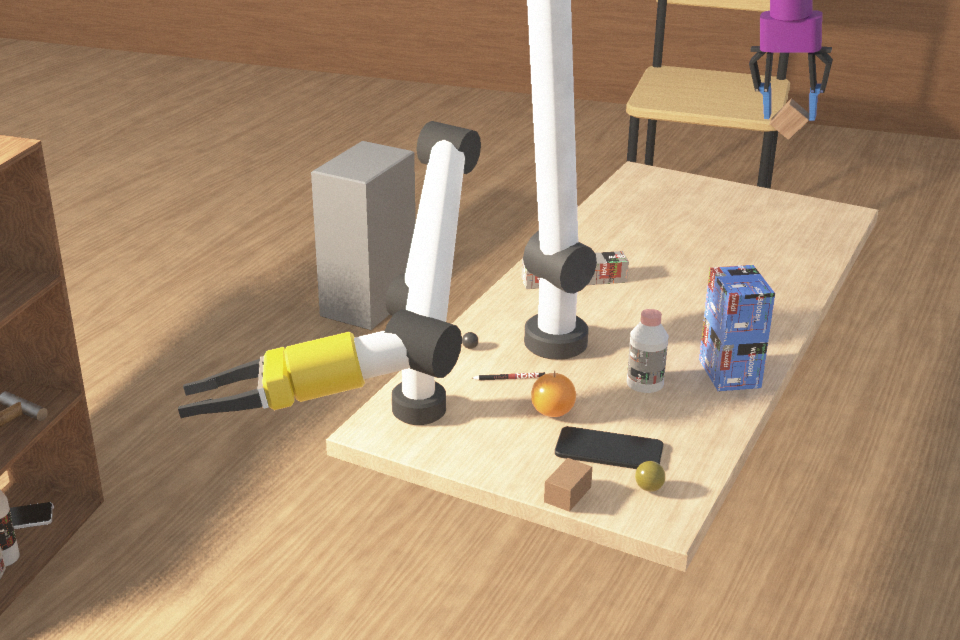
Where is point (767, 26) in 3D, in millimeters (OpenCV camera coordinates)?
(472, -482, 2019)

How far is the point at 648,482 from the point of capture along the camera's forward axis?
1.593m

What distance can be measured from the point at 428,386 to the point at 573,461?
247 mm

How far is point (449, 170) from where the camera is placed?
1.562m

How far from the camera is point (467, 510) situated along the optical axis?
263.4cm

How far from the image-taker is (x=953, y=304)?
346.3 centimetres

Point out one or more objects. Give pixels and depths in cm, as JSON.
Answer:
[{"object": "block", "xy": [789, 119], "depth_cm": 210.4}, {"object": "bottle", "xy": [647, 353], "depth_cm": 179.0}]

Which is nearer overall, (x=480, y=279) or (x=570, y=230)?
(x=570, y=230)

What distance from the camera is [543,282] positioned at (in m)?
1.871

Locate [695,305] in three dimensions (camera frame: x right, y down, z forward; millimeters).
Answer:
(361, -24, 2060)

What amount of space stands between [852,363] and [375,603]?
58.22 inches

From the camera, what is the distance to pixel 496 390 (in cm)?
182.5

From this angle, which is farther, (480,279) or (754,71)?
(480,279)

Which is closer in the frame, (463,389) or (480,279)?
(463,389)

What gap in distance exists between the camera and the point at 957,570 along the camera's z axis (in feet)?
8.145

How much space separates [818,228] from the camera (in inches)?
91.74

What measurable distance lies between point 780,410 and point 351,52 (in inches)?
110.83

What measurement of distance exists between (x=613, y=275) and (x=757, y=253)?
0.990ft
